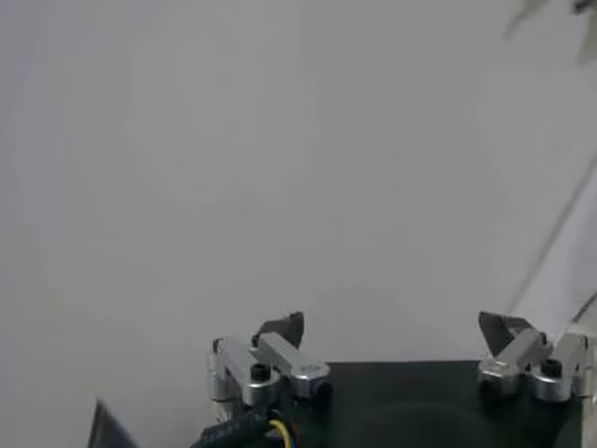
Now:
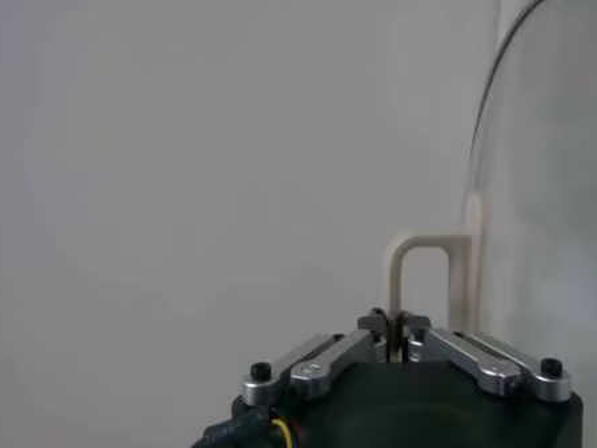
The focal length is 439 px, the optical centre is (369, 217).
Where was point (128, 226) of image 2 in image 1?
[244, 164]
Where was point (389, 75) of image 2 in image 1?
[509, 126]
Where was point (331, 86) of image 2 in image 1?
[455, 115]
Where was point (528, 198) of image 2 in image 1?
[587, 288]
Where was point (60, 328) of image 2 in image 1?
[161, 223]
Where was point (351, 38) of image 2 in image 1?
[489, 81]
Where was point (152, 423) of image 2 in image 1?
[202, 326]
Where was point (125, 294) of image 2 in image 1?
[221, 217]
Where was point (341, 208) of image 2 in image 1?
[421, 221]
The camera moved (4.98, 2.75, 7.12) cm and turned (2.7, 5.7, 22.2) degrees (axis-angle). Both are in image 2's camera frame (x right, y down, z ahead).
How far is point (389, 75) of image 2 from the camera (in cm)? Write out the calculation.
Match in image 1: (509, 126)
Lens distortion: small
Without the rotation = (509, 126) rotated by (-2.7, -5.7, -22.2) degrees = (423, 112)
Parallax in y = 112 − 75 = 37 px
Pixels from centre = 112 − 217 = -105 px
Depth = (focal length × move down − pixels from centre × move ahead) ÷ parallax = (439 × 2.75 − (-105) × 7.12) ÷ 37 = (1207.25 − (-747.6)) ÷ 37 = 1954.85 ÷ 37 = 52.8 cm
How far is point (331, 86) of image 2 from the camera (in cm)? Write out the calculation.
Match in image 1: (455, 115)
Lens distortion: small
Without the rotation = (455, 115) rotated by (-2.7, -5.7, -22.2) degrees = (371, 121)
Parallax in x = 371 − 331 = 40 px
Pixels from centre = 371 − 369 = 2 px
Depth = (focal length × move right − pixels from centre × move ahead) ÷ parallax = (439 × 4.98 − 2 × 7.12) ÷ 40 = (2186.22 − 14.24) ÷ 40 = 2171.98 ÷ 40 = 54.3 cm
